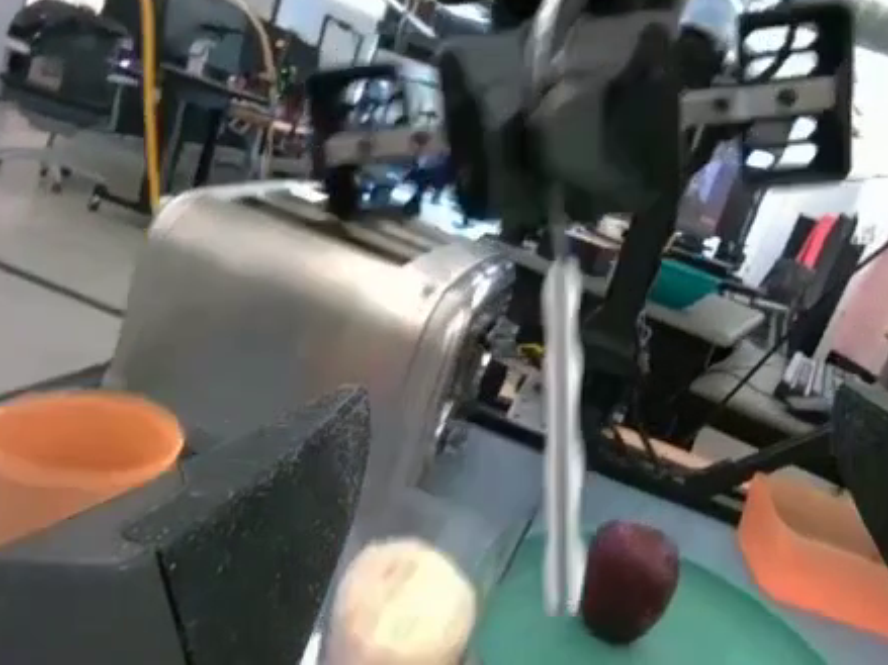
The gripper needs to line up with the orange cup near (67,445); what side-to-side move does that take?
Best guess: 244 millimetres left.

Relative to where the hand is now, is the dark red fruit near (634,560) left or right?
right

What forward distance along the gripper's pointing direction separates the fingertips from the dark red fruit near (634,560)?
249 millimetres.

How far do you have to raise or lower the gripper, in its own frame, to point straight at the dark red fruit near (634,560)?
You'd move 245 millimetres down.

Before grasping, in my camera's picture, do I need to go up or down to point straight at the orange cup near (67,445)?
Down from the camera's view.

